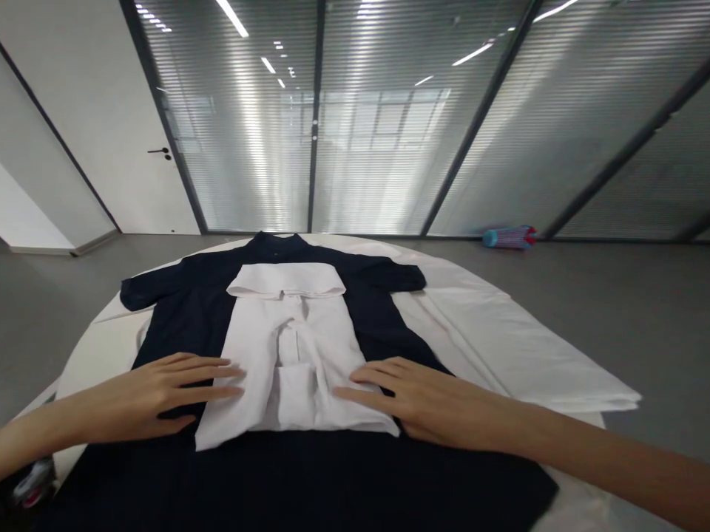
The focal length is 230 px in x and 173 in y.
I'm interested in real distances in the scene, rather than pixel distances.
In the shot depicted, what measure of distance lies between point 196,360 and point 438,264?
58.4 centimetres

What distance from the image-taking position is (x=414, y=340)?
39.0cm

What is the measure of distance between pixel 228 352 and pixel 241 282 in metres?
0.180

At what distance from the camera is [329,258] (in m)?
0.604

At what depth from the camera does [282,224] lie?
17.836 feet

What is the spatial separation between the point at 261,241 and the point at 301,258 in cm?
14.8

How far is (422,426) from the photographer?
9.85 inches

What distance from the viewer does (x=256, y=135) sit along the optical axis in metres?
3.197

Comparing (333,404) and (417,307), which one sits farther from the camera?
(417,307)

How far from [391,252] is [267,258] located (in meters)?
0.327

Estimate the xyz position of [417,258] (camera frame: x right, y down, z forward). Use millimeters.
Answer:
(146, -28, 667)

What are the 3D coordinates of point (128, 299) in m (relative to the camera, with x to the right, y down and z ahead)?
(-0.460, 0.091, 0.374)

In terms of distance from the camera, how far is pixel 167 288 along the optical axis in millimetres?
414

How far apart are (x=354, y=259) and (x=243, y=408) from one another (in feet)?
1.507

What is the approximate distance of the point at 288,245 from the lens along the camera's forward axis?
0.629 meters

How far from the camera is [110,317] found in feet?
1.096

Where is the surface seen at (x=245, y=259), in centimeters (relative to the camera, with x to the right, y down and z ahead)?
(-27.7, -2.4, 54.8)

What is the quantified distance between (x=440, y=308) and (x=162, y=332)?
0.483 meters

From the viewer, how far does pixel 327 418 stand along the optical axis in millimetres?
258
